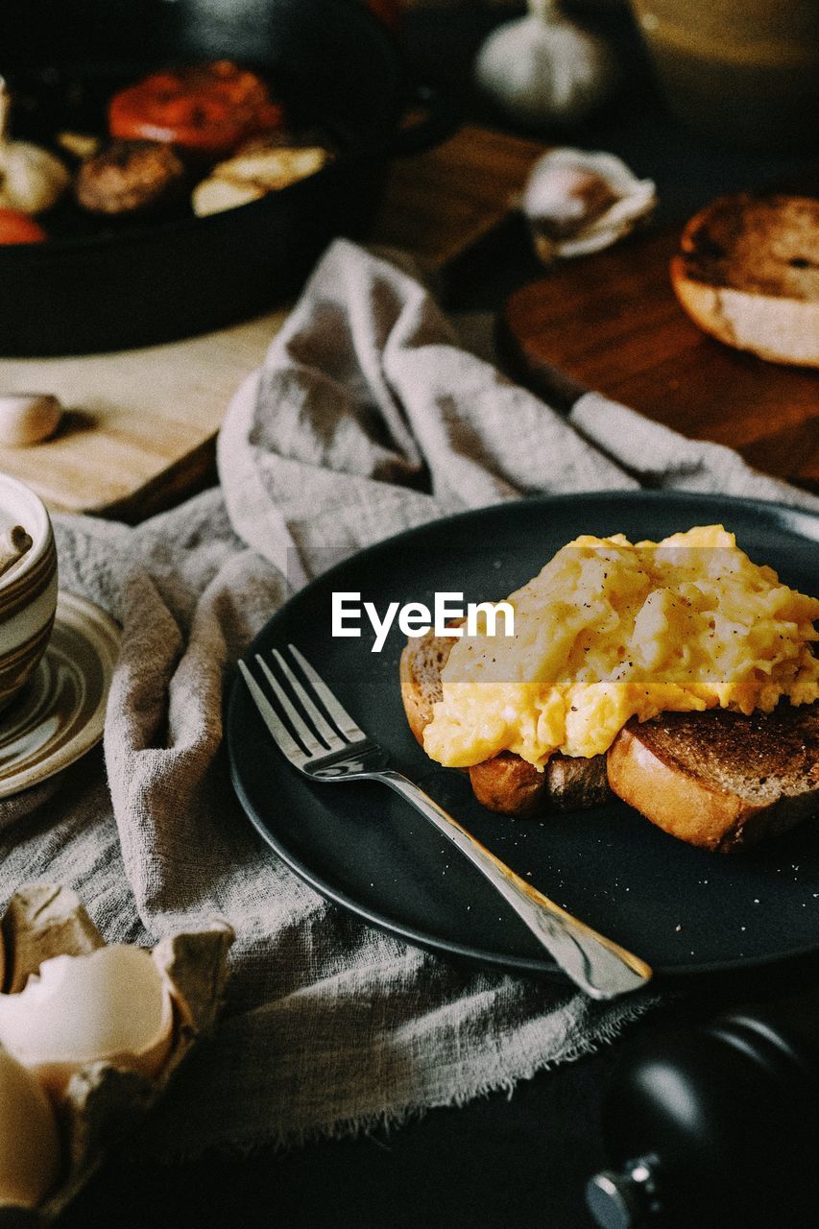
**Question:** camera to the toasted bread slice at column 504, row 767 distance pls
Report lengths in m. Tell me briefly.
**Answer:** Close to 0.563 m.

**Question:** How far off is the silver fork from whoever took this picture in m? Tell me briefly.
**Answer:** The camera is 0.585 m from the silver fork.

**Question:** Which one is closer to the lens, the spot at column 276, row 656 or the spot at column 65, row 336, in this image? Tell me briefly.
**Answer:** I'd say the spot at column 276, row 656.

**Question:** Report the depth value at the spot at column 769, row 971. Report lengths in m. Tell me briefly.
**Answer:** Looks like 0.515 m.

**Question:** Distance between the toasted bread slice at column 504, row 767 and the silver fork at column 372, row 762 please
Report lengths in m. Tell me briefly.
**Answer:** Around 0.047 m.

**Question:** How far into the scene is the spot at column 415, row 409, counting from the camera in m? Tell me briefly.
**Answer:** I'd say 0.751 m.

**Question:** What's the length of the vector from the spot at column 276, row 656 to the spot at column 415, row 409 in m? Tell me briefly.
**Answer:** My estimate is 0.163 m.

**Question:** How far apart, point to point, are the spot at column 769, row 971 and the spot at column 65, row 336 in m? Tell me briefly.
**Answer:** Approximately 0.433 m.

